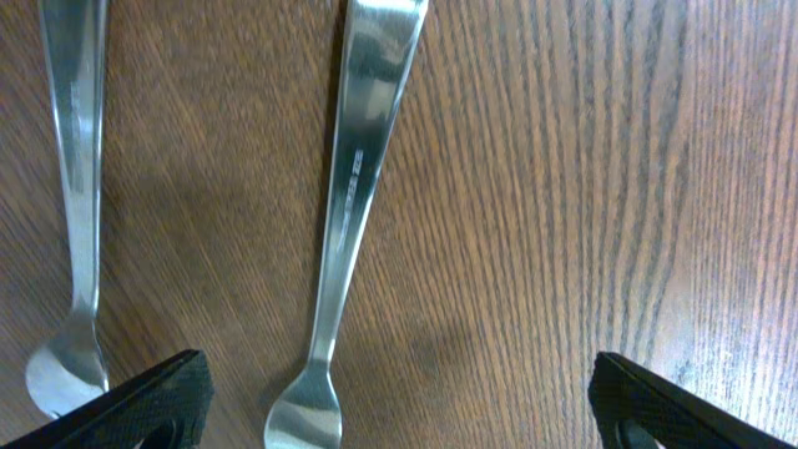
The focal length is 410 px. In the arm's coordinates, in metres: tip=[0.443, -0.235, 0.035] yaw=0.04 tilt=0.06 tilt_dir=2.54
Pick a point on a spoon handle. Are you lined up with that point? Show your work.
Spoon handle: pixel (72, 18)
Spot straight below the gripper: (401, 282)
Offset right in the image: about -0.085 m
Offset up in the image: about 0.078 m
Image right, in the arm's axes = (cos(yaw), sin(yaw)) = (cos(0.04), sin(0.04)) = (0.999, 0.040)
Image up, in the arm's axes = (-sin(yaw), cos(yaw)) = (-0.040, 0.999)
Move = offset right * image right + offset up * image up = -0.085 * (0.999, 0.040) + 0.078 * (-0.040, 0.999) = (-0.088, 0.075) m
Target = tip + move = (0.443, -0.235) + (-0.088, 0.075) = (0.355, -0.160) m
Length of the move = sqrt((-0.088)^2 + 0.075^2) = 0.116 m
Lined up (within 0.02 m)? 0.116 >= 0.02, so no
